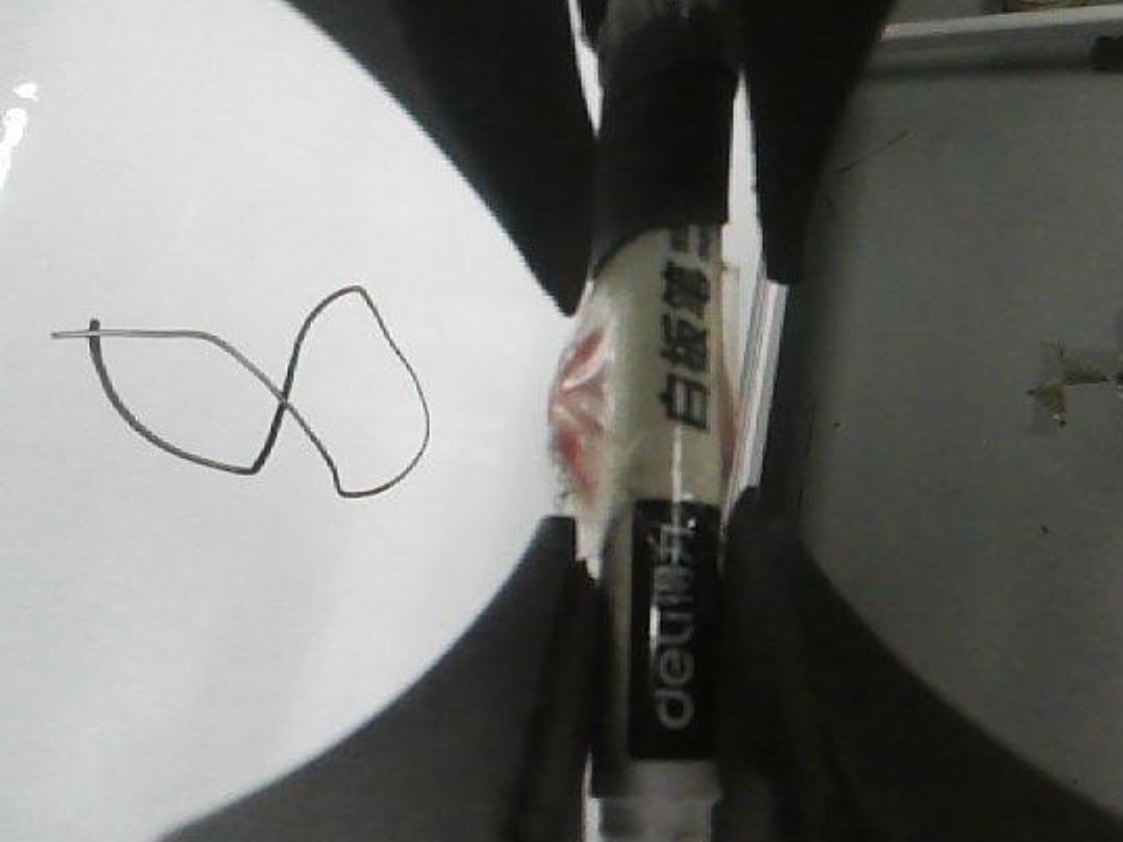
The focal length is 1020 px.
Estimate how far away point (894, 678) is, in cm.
8.7
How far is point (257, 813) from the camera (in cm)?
6.2
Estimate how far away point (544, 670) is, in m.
0.088
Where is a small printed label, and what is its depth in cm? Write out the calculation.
Position in the image: (674, 578)
Endpoints: (670, 758), (676, 504)
Apparent size = sqrt((676 - 670)^2 + (758 - 504)^2) = 254 px
True size: about 2.9 cm
Distance = focal length * true size / apparent size = 1020 * 2.9 / 254 = 11.6 cm
